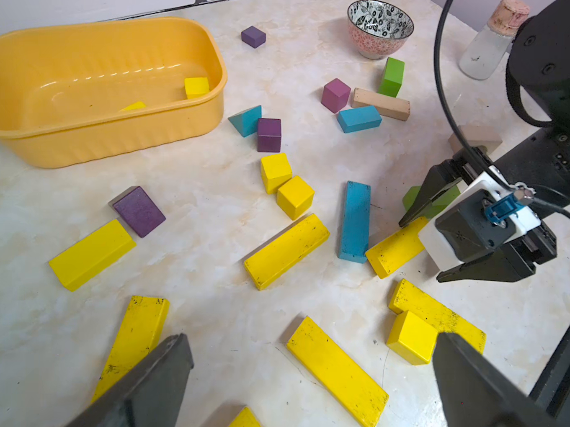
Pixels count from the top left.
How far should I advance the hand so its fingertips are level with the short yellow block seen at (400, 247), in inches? 7.0 in.
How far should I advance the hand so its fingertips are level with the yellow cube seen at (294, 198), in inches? 8.1 in.
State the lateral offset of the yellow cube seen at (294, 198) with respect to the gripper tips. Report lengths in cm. Left: 1.7 cm.
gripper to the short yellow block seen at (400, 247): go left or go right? Right.
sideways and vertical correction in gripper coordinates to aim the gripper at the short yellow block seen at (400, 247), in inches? Right: 3.8 in, then down: 3.7 in.
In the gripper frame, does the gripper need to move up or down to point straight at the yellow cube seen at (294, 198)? Down.
